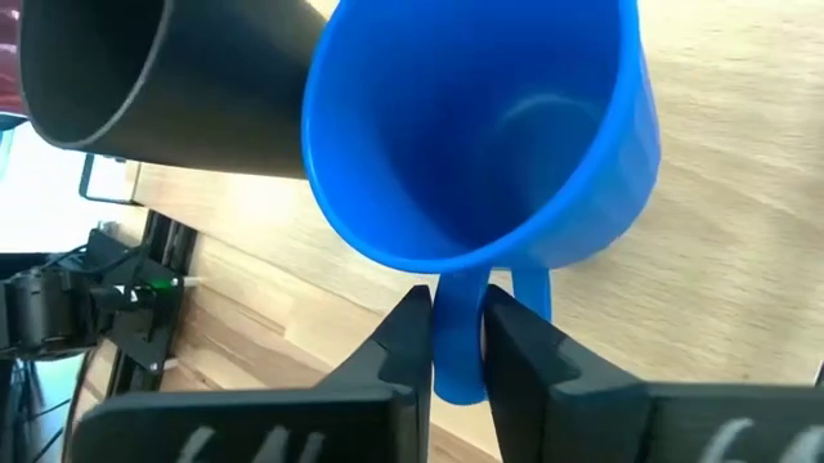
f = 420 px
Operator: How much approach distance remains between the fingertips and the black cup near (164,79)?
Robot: 0.7 cm
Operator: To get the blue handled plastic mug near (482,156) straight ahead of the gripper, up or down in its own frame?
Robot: Up
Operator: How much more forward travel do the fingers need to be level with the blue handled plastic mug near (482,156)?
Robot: 5.8 cm
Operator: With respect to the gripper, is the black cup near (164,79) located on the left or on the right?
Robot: Left
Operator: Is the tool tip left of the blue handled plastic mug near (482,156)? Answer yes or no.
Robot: Yes
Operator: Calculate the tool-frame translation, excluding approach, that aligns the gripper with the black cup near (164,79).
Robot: Left: 7.0 cm; up: 5.5 cm
